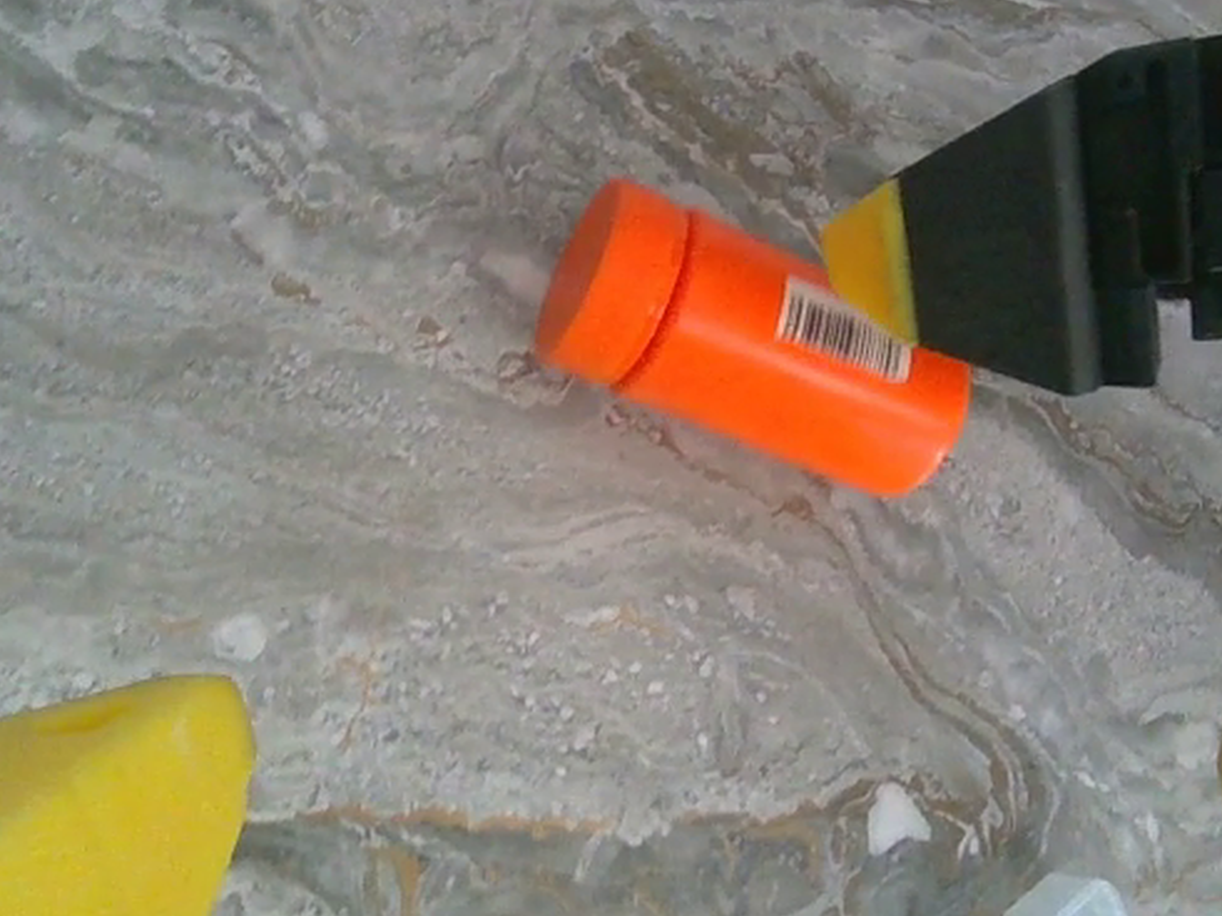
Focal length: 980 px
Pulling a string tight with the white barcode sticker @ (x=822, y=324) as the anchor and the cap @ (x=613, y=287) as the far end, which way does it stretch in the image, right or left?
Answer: left
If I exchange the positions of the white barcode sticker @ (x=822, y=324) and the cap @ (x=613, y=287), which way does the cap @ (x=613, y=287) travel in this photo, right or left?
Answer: right
